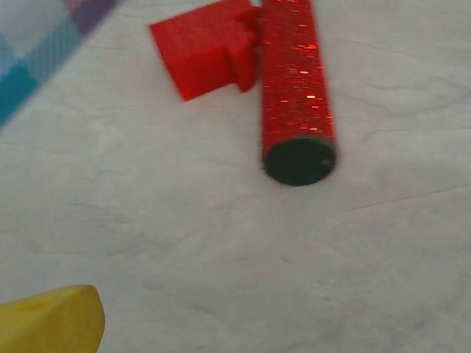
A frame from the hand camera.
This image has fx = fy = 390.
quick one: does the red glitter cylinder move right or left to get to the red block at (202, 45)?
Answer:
left
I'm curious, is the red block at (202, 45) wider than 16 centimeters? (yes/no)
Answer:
no
